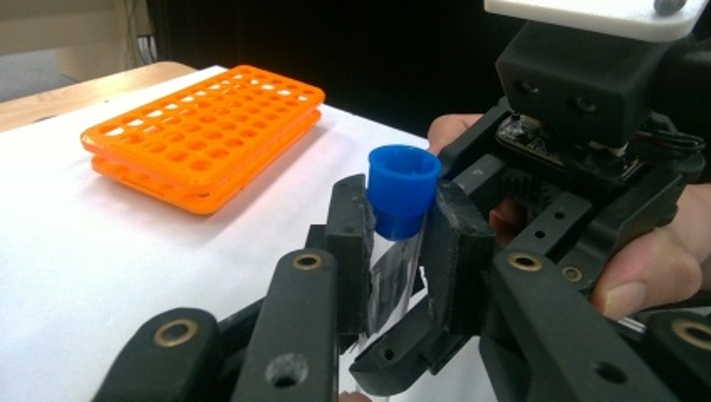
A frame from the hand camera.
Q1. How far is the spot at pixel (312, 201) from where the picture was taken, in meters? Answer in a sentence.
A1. From the viewpoint of this photo, the spot at pixel (312, 201) is 0.356 meters away.

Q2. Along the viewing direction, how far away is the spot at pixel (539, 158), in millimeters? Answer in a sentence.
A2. The distance between the lens and the spot at pixel (539, 158) is 128 millimeters.

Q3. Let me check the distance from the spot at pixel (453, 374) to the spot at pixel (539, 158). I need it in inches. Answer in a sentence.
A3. As the crow flies, the spot at pixel (453, 374) to the spot at pixel (539, 158) is 6.7 inches.

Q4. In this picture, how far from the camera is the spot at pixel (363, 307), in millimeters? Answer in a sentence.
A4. The z-distance from the camera to the spot at pixel (363, 307) is 80 millimeters.

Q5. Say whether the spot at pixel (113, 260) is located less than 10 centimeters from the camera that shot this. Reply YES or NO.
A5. NO

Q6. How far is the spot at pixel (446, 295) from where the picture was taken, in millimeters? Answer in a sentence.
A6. The depth of the spot at pixel (446, 295) is 81 millimeters.

